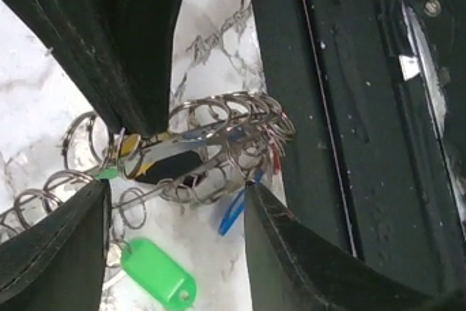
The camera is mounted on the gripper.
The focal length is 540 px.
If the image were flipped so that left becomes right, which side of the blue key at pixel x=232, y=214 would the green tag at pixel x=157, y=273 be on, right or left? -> right
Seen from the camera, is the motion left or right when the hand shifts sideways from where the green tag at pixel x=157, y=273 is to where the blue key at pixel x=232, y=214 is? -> right
